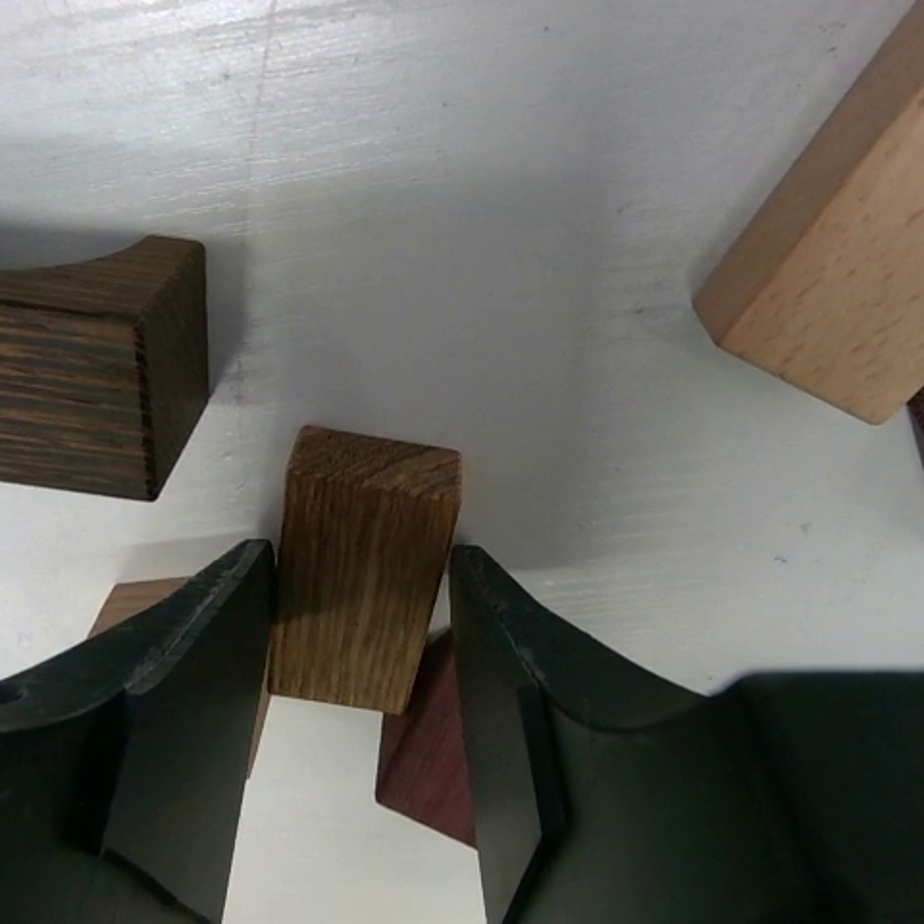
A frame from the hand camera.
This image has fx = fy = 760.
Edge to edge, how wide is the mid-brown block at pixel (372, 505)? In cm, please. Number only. 2.9
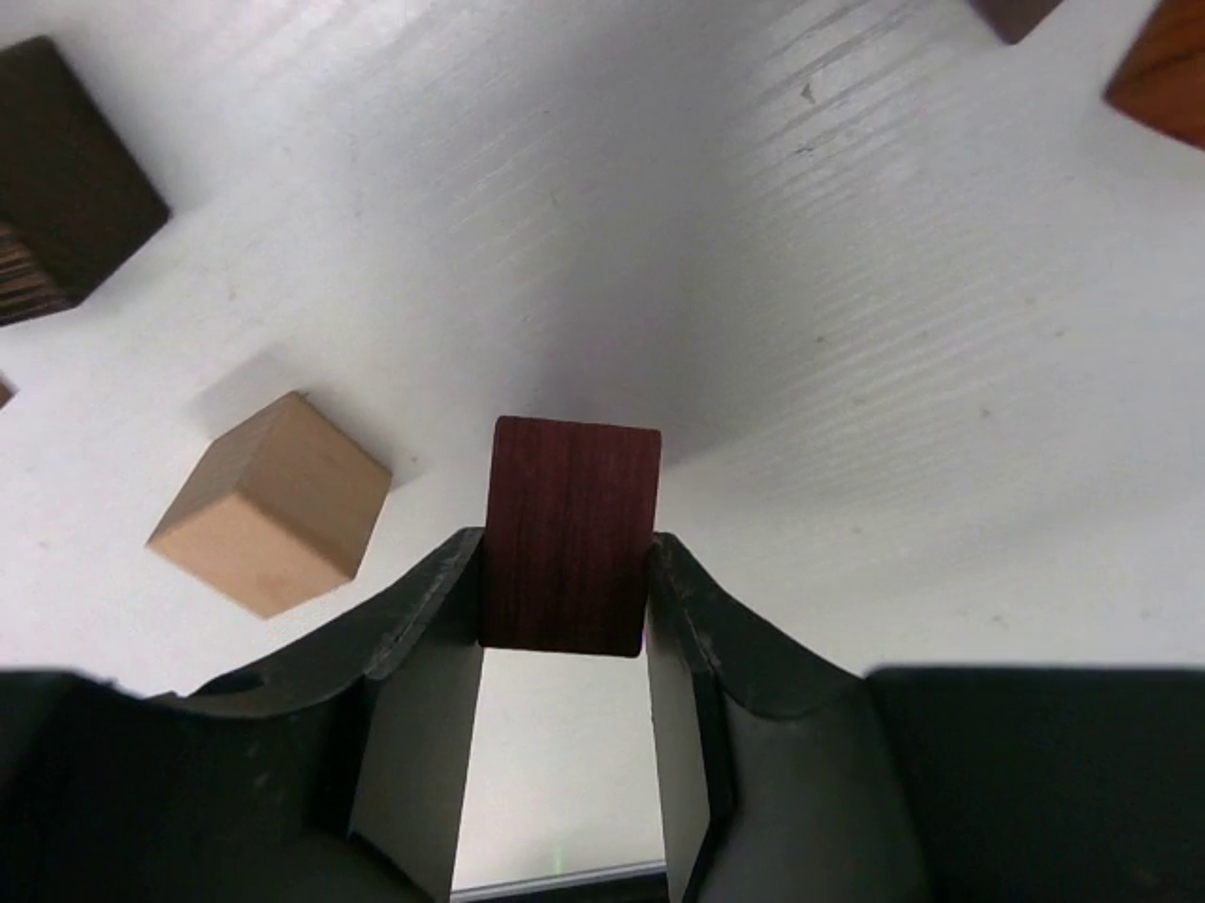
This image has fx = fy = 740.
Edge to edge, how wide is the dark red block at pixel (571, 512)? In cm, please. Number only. 3.0
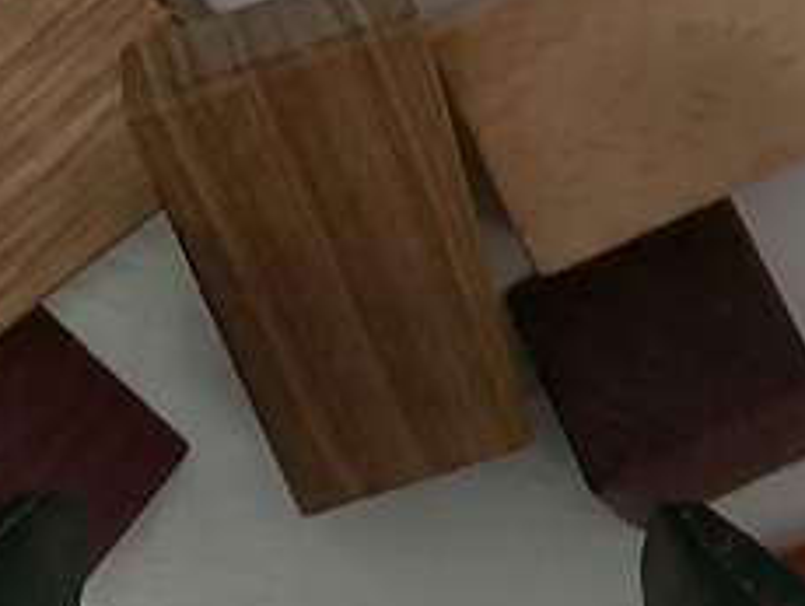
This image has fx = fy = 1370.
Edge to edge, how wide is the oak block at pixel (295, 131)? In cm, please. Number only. 2.9
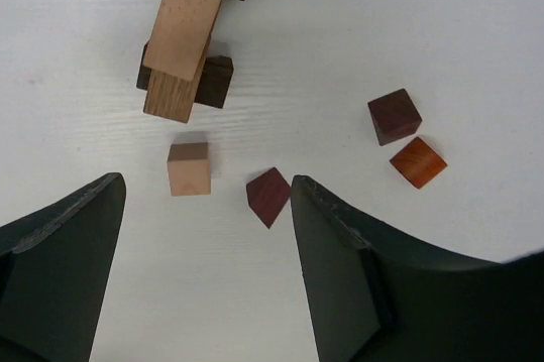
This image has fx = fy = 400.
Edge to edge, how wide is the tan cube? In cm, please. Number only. 2.9
